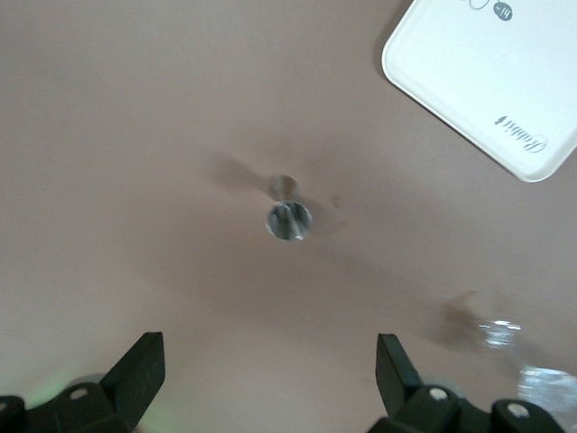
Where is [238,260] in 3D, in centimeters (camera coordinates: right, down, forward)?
(-7.4, 6.5, 53.4)

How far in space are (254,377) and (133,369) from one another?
1.790 feet

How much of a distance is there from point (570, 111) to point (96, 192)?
651mm

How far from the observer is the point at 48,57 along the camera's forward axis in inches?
16.48

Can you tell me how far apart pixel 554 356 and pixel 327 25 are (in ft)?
2.284

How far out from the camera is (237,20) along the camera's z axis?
41.9cm

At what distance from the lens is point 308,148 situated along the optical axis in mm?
481

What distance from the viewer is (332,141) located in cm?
48.0

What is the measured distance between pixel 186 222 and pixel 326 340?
0.989 ft

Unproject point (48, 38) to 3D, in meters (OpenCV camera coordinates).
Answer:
(-0.273, -0.202, 0.411)

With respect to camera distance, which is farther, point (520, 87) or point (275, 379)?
point (275, 379)

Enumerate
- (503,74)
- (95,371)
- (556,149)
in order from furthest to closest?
(95,371) > (556,149) > (503,74)

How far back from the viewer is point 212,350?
592 millimetres

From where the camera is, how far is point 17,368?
0.574 meters

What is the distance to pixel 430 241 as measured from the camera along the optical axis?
0.546 metres

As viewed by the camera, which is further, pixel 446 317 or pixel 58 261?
pixel 446 317

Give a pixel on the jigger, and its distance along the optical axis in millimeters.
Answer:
[287, 218], 400 millimeters

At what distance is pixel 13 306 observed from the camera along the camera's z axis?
53.3cm
